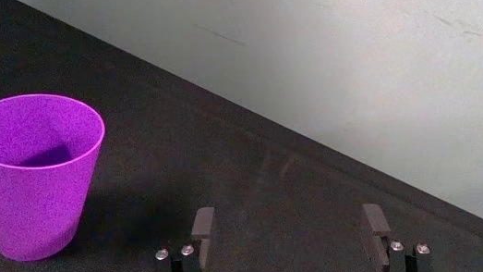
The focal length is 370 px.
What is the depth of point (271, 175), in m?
0.357
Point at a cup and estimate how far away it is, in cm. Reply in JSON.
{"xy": [32, 177], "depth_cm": 16.9}
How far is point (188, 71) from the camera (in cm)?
80.9
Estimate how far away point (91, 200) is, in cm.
27.4
